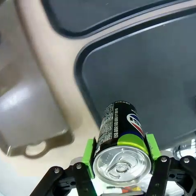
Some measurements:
> The spot at (28, 26) from the black can @ (118, 127), distance? A rough figure will do.
The distance is about 27 centimeters.
> The spot at (145, 144) from the spot at (42, 112), distance? A rough figure will do.
The distance is about 26 centimeters.
> The spot at (184, 168) from the spot at (175, 87), distance? A rough figure will do.
The distance is about 20 centimeters.
> The spot at (73, 69) from the spot at (117, 90), distance? A rough figure will do.
The distance is about 9 centimeters.
> Pick the nearer of the spot at (117, 90) and the spot at (42, 112).
The spot at (117, 90) is nearer the lens.
